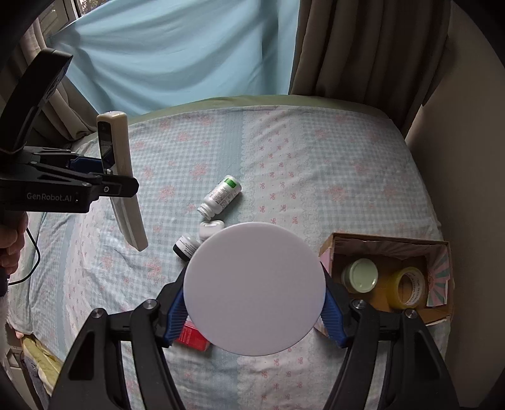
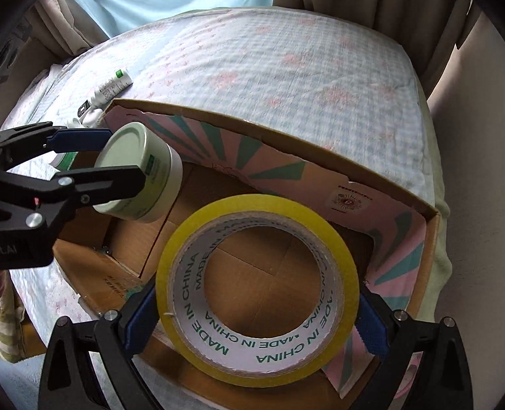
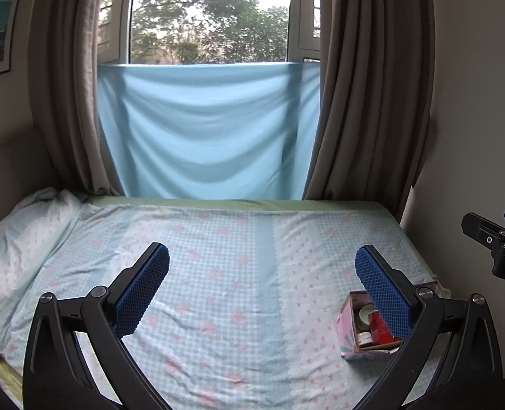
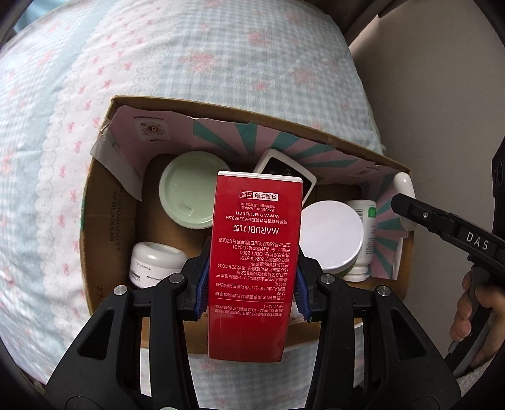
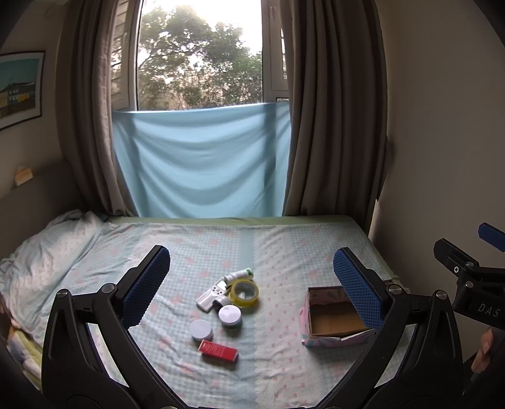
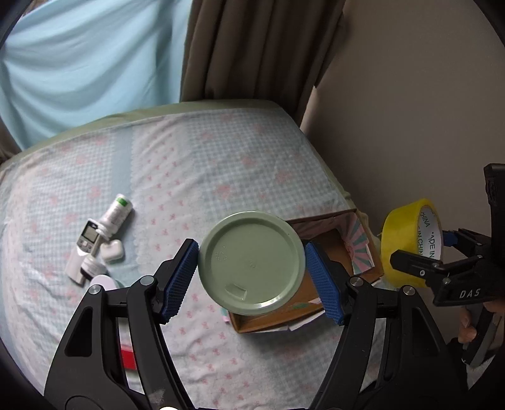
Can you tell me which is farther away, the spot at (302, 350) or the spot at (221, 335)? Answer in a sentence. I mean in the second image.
Seen from the camera, of the spot at (302, 350) and the spot at (221, 335) the further one is the spot at (221, 335).
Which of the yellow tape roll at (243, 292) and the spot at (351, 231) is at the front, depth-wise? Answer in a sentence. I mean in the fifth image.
The yellow tape roll at (243, 292) and the spot at (351, 231) differ in depth, and the closer of them is the yellow tape roll at (243, 292).
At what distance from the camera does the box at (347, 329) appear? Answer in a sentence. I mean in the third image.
The box at (347, 329) has a depth from the camera of 46.1 centimetres.
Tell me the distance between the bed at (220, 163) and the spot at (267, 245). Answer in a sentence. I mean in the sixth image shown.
A string stretched from the bed at (220, 163) to the spot at (267, 245) would measure 42.8 centimetres.
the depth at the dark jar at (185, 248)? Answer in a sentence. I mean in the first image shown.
The dark jar at (185, 248) appears at a camera distance of 37.0 centimetres.
